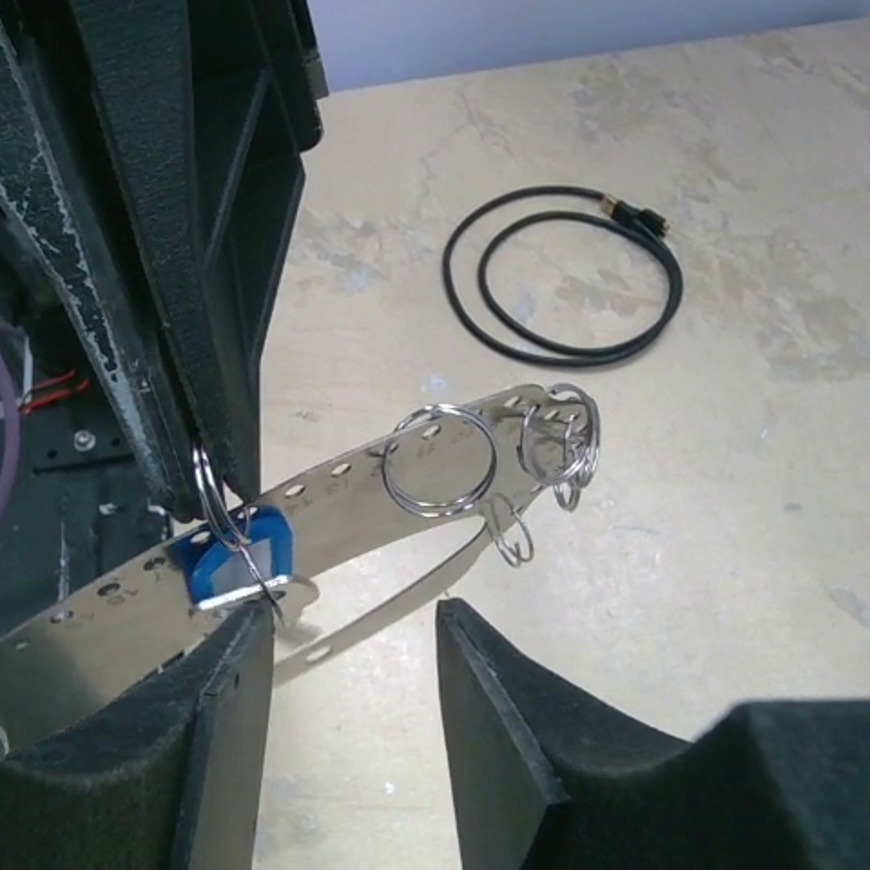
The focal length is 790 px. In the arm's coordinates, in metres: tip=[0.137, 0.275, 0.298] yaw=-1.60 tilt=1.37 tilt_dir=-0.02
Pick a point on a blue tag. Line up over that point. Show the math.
Blue tag: pixel (214, 566)
Where the gripper would land: (376, 803)
Offset right in the image: about -0.025 m
Offset up in the image: about 0.000 m
Image right, in the arm's axes = (cos(yaw), sin(yaw)) = (cos(-1.60), sin(-1.60)) = (-0.029, -1.000)
Image up, in the arm's axes = (-sin(yaw), cos(yaw)) = (1.000, -0.029)
Move = offset right * image right + offset up * image up = -0.025 * (-0.029, -1.000) + 0.000 * (1.000, -0.029) = (0.001, 0.025) m
New position = tip + move = (0.137, 0.275) + (0.001, 0.025) = (0.138, 0.300) m
Distance to move = sqrt(0.001^2 + 0.025^2) = 0.025 m
Lined up before the move (within 0.02 m)? 0.025 >= 0.02, so no
